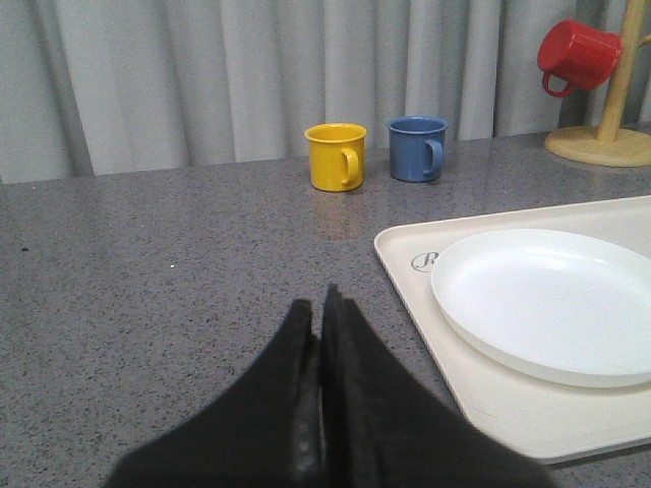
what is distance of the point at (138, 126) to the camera I'd say 27.0 in.
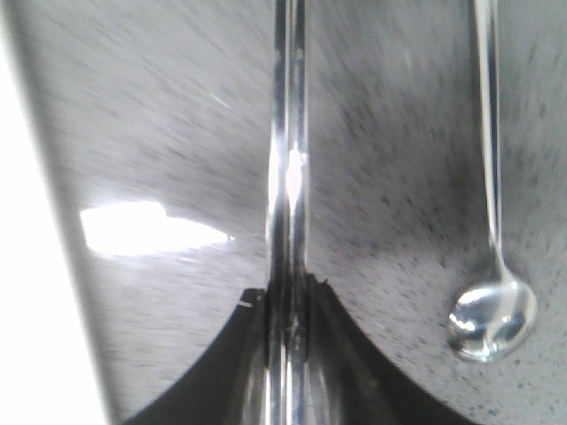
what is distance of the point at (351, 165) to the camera I'd say 6.8 in.
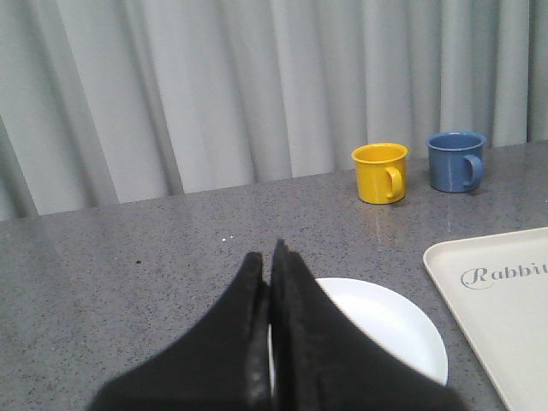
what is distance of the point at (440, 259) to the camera I'd say 17.8 in.
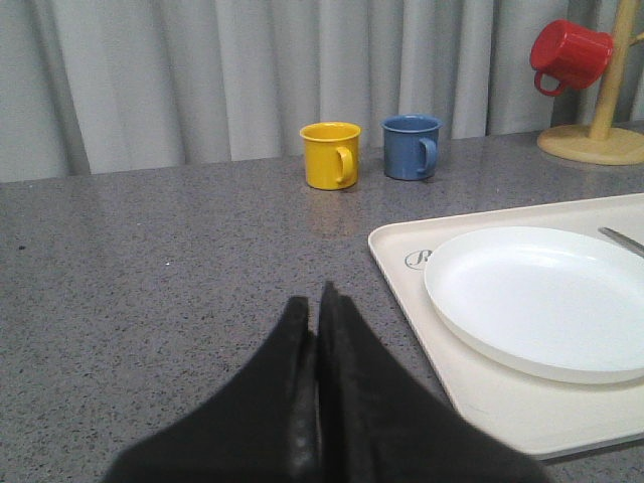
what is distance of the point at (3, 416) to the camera I'd say 12.2 in.
